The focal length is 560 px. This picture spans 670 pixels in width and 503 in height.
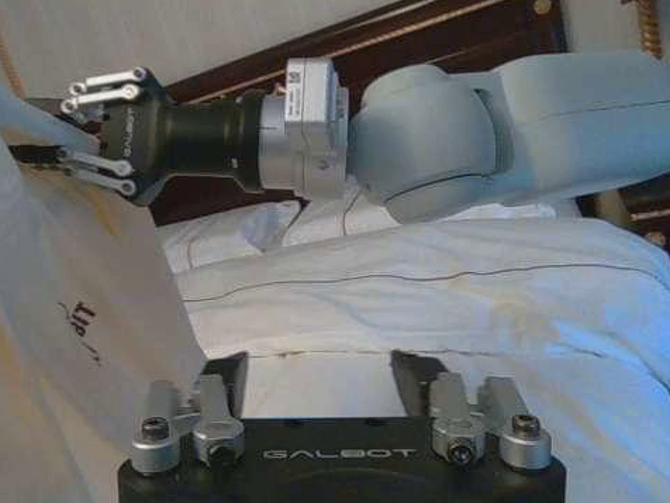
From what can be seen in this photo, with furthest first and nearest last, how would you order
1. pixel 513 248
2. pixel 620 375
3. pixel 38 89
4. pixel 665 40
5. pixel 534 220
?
pixel 38 89 > pixel 665 40 > pixel 534 220 > pixel 513 248 > pixel 620 375

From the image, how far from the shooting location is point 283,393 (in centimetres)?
87.0

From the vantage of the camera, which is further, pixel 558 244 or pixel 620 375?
pixel 558 244

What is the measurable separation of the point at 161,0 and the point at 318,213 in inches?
41.54

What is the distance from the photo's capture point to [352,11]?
1.823 meters

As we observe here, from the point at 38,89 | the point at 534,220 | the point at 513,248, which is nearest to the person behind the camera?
the point at 513,248

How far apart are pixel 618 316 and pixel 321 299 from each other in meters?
0.483

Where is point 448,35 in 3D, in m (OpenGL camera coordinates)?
(0.345, 0.661, -1.716)

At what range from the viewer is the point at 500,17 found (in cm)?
165.7

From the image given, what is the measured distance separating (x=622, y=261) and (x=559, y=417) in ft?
1.222

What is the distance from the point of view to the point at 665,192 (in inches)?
50.31

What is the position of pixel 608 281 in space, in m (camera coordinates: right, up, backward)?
(0.405, -0.044, -0.856)

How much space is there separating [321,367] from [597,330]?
0.407m

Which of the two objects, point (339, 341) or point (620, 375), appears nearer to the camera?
point (620, 375)

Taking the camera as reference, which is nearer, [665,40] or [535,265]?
[535,265]

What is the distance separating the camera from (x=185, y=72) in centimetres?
207.7

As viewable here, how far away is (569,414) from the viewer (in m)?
0.659

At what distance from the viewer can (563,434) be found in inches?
25.00

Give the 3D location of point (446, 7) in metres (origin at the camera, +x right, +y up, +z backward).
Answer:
(0.335, 0.735, -1.685)

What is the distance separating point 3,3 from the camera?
220.5 centimetres

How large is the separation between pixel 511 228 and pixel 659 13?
0.944 m

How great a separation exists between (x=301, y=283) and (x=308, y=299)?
0.079 m

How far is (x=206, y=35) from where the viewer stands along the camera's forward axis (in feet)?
6.562
